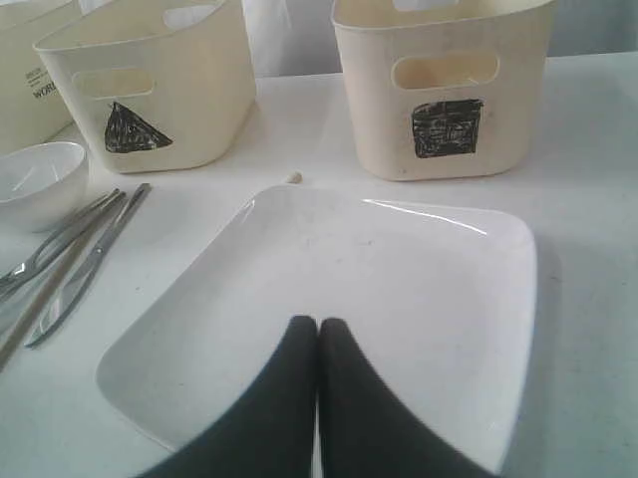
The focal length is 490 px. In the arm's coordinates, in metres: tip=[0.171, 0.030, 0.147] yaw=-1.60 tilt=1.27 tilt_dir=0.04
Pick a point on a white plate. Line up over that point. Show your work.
White plate: at (431, 284)
Where the gripper would land: below the picture
Error right in the picture ≈ 0.049 m
Error up in the picture ≈ 0.163 m
Picture right, in the arm's axes = (cos(yaw), sin(yaw)) = (cos(-1.60), sin(-1.60)) = (-0.029, -1.000)
Picture up, in the arm's axes = (-sin(yaw), cos(yaw)) = (1.000, -0.029)
Move = error right × picture right + error up × picture up = 0.049 × (-0.029, -1.000) + 0.163 × (1.000, -0.029) = (0.162, -0.054) m
New position = tip + move = (0.171, 0.030) + (0.162, -0.054) = (0.333, -0.024) m
Length of the move = √(0.162² + (-0.054)²) = 0.171 m
Lined up to begin with (within 0.02 m)? 0.171 ≥ 0.02, so no
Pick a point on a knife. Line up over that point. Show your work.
Knife: at (67, 299)
Where the gripper would land: below the picture
Error right in the picture ≈ -0.232 m
Error up in the picture ≈ 0.195 m
Picture right, in the arm's axes = (cos(yaw), sin(yaw)) = (cos(-1.60), sin(-1.60)) = (-0.029, -1.000)
Picture up, in the arm's axes = (-sin(yaw), cos(yaw)) = (1.000, -0.029)
Move = error right × picture right + error up × picture up = -0.232 × (-0.029, -1.000) + 0.195 × (1.000, -0.029) = (0.202, 0.226) m
New position = tip + move = (0.171, 0.030) + (0.202, 0.226) = (0.373, 0.256) m
Length of the move = √(0.202² + 0.226²) = 0.303 m
Lined up to begin with (within 0.02 m)? 0.303 ≥ 0.02, so no
